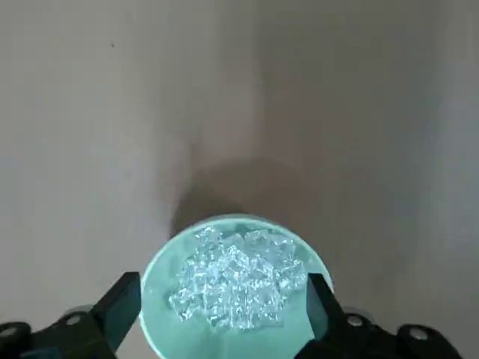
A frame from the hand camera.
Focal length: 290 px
Prompt: What forward advance puts the fingertips level with the small pale green bowl at (174, 338), in centimetres?
Response: approx. 5.7 cm

Prompt: The small pale green bowl at (174, 338): lateral and vertical shift needed to align the TCP, in centimetres?
Response: left: 4.4 cm, then down: 7.7 cm

